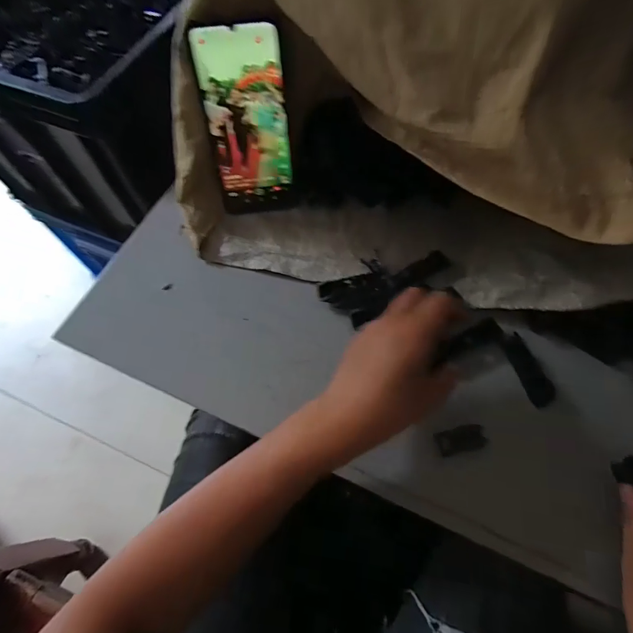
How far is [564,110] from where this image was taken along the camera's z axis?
0.260 metres

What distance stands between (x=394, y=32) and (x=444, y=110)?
0.197ft

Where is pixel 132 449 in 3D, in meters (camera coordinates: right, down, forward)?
(-0.468, 0.337, 0.981)

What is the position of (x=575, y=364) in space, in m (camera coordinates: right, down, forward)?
(0.233, 0.043, 0.348)

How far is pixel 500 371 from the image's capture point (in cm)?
35.2

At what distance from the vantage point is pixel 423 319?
0.266 meters

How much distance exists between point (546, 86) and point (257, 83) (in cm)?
23.4

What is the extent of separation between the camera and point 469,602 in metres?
0.374

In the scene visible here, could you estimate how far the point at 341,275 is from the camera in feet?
1.297

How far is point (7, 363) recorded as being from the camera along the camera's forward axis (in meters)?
1.196

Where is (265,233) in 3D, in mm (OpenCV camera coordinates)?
(-55, -91, 420)

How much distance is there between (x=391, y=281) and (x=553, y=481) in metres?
0.217

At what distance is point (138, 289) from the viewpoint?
39.5cm

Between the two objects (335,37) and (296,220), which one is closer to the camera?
(335,37)

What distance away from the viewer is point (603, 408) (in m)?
0.326

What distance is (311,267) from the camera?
0.399 meters

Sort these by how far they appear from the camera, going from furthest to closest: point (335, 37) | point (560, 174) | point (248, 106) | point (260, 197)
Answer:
point (260, 197) > point (248, 106) > point (335, 37) > point (560, 174)

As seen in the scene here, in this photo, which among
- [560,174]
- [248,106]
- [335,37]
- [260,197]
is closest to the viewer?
[560,174]

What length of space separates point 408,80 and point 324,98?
5.75 inches

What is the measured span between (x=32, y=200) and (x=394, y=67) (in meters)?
0.756

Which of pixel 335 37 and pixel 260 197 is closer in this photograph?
pixel 335 37

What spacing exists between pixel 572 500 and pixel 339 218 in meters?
0.332
